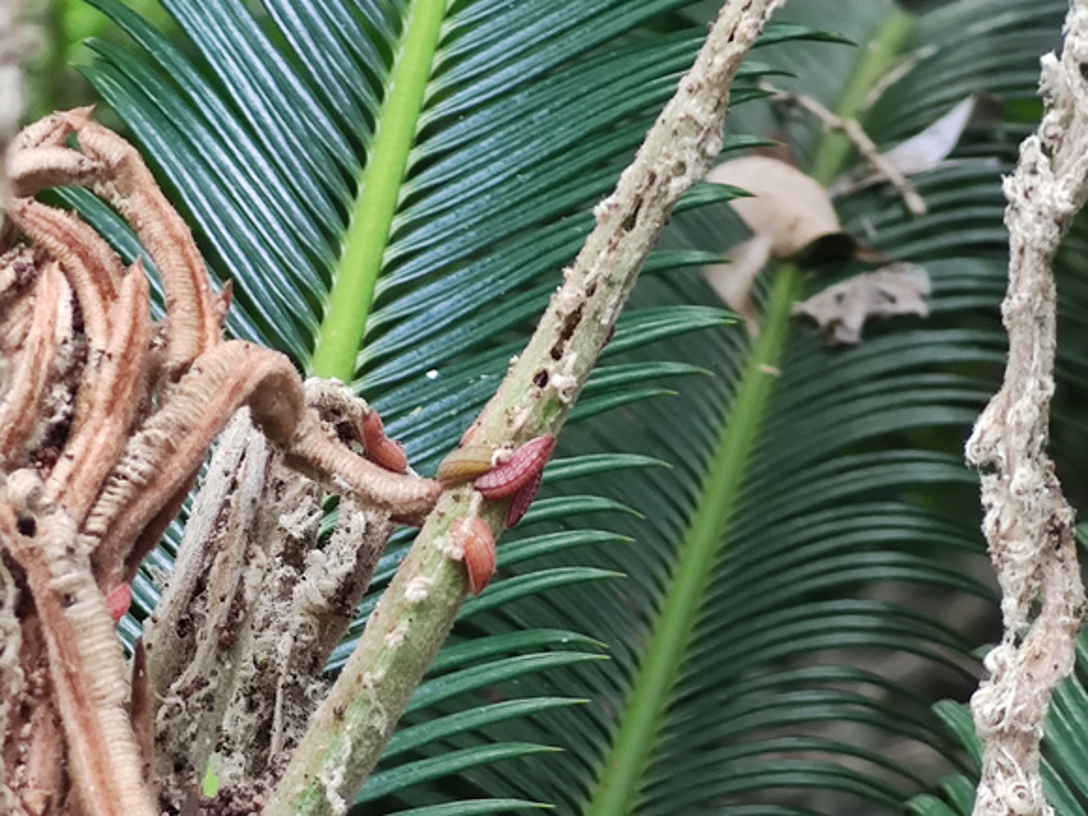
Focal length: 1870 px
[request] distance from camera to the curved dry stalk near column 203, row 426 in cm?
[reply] 34.9 centimeters
